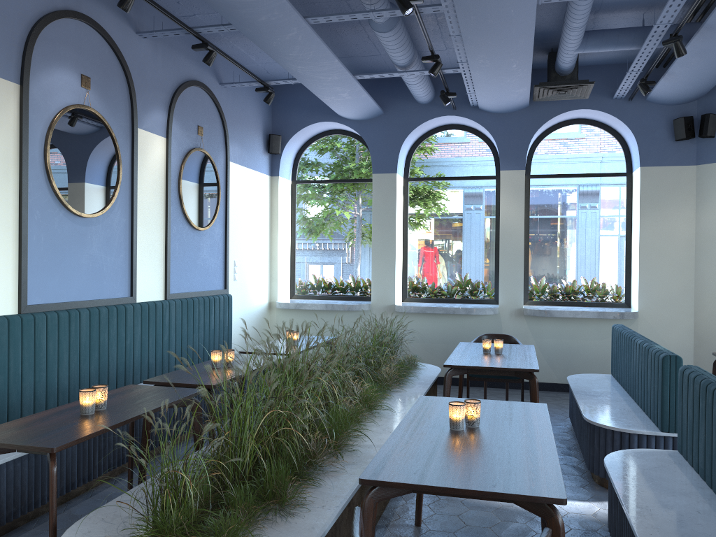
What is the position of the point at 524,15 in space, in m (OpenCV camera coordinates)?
(1.26, -1.92, 4.72)

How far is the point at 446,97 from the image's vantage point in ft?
22.3

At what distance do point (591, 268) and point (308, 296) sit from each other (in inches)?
149

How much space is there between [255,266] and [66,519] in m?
4.56

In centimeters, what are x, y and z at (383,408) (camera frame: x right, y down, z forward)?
(18, 101, 445)

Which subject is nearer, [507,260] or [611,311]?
[611,311]

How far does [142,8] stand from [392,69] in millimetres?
3163

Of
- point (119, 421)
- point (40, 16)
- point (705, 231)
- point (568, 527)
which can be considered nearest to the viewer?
point (119, 421)

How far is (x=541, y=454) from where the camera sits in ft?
8.13

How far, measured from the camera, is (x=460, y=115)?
7744 mm

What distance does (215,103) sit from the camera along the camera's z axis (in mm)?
6782

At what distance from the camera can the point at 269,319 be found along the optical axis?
838cm

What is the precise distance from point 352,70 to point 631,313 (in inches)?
172

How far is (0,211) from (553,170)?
20.6 ft

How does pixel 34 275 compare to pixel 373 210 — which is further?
pixel 373 210

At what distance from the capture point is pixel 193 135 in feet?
20.8

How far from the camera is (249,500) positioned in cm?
243

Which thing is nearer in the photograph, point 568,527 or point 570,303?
point 568,527

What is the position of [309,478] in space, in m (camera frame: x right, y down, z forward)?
(-0.23, 0.98, 2.90)

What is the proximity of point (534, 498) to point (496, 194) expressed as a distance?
6.44 meters

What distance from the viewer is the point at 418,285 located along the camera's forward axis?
27.5 ft

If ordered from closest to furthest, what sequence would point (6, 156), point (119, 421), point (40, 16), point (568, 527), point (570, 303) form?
point (119, 421)
point (568, 527)
point (6, 156)
point (40, 16)
point (570, 303)

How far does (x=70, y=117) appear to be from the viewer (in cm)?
460
